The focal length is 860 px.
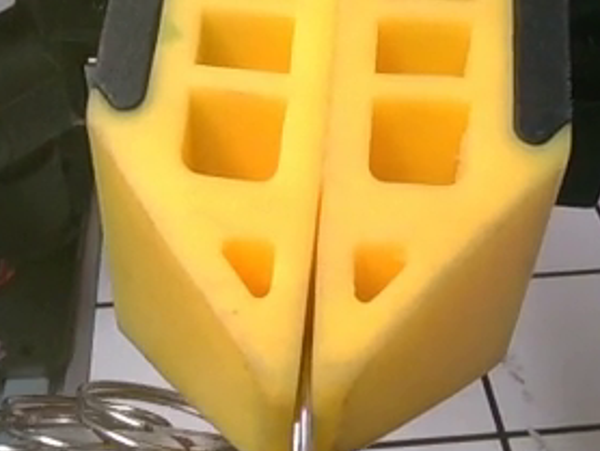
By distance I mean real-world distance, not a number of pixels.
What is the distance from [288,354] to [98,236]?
43.9 centimetres

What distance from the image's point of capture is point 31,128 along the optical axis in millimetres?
402

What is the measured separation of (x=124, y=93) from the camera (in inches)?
3.46

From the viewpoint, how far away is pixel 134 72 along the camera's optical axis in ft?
0.293

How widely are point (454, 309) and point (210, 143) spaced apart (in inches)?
1.23

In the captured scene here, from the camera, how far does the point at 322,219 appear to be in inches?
3.23

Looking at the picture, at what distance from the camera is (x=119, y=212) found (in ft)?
0.293

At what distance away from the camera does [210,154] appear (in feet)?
0.306

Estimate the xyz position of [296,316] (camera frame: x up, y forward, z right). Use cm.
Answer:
(-0.8, 7.8, 0.0)

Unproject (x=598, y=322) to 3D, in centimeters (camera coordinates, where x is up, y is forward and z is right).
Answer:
(-5.2, 45.5, 15.9)

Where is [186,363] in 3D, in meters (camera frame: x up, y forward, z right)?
(-0.015, 0.090, -0.012)

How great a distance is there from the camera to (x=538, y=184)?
85mm

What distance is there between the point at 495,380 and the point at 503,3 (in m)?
0.355

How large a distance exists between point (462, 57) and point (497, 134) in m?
0.013

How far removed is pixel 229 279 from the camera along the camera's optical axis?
0.262 ft

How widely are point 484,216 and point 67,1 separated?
88 mm

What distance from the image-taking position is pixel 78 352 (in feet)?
1.436
